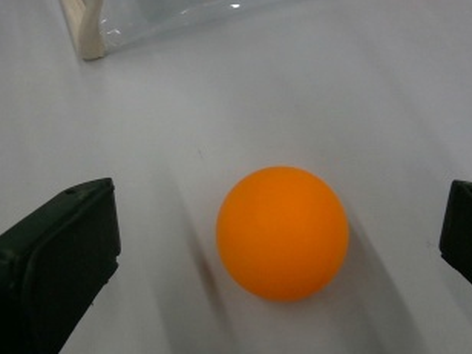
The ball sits 8 centimeters from the camera.
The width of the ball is 4 centimeters.
